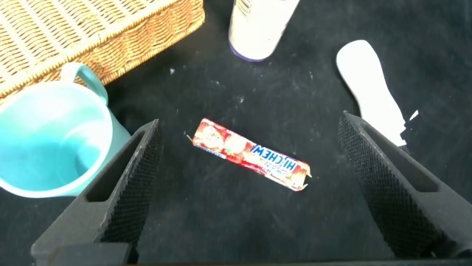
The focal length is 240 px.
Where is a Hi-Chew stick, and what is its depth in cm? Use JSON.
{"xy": [251, 154], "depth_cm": 24.8}
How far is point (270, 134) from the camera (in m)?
0.277
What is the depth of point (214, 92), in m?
0.284
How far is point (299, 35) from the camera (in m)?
0.326
